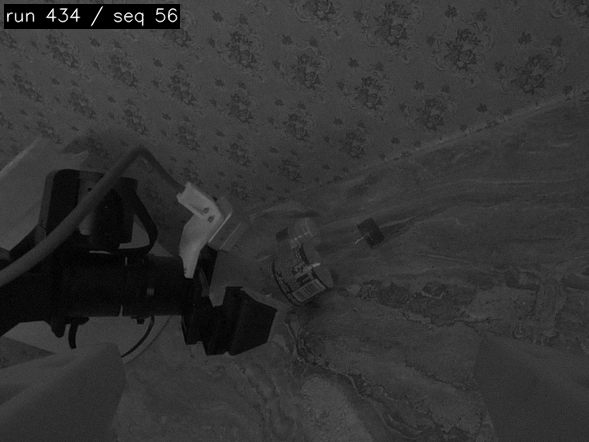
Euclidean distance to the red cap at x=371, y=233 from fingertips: 307 millimeters
